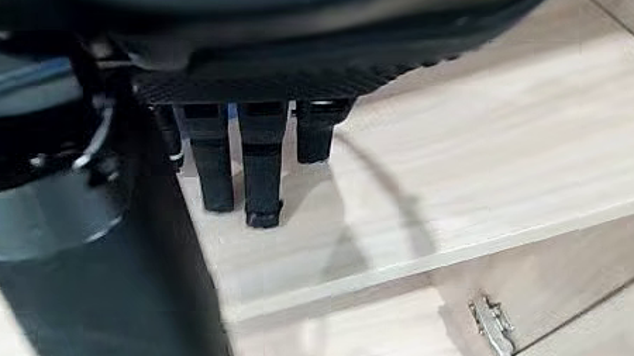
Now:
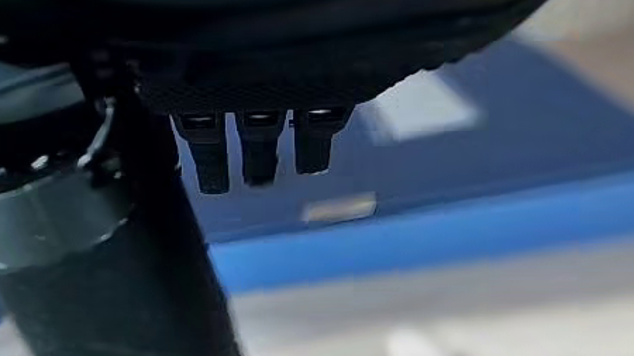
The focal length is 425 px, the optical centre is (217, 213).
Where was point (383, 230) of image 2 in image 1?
hidden
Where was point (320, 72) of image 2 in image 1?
on the gripper
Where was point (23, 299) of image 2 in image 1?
on the gripper
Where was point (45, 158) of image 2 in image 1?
on the gripper
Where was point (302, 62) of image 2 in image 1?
on the gripper
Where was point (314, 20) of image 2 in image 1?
on the gripper
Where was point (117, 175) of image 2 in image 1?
on the gripper
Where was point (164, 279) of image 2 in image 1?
on the gripper
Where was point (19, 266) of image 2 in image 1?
on the gripper
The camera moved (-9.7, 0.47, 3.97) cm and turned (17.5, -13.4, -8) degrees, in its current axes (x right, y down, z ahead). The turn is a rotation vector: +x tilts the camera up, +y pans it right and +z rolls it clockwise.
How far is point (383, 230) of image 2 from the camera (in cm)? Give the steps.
Match in image 1: hidden, so can't triangulate
Depth by eye ≈ 20.0 cm
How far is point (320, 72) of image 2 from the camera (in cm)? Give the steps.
Match in image 1: it moves with the camera, so can't triangulate
Depth by eye ≈ 6.3 cm
